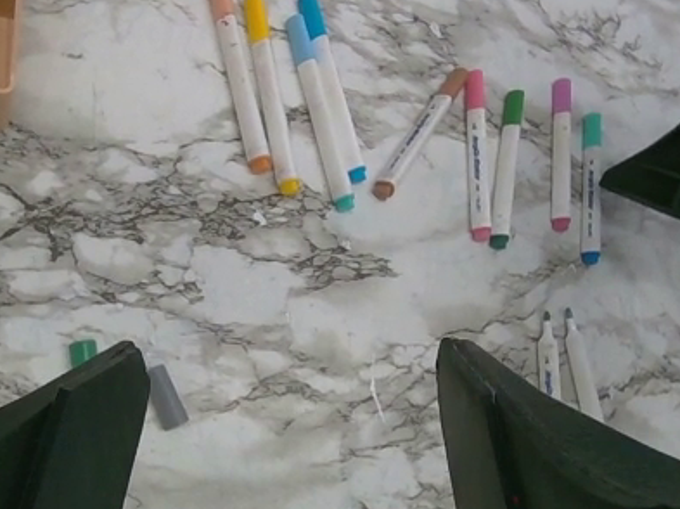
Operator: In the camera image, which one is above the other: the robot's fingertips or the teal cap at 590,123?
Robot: the teal cap at 590,123
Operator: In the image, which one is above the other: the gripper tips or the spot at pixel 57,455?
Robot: the gripper tips
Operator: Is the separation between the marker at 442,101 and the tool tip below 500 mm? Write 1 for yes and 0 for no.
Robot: 1
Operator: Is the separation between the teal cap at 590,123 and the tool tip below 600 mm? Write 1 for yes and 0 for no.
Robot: 1
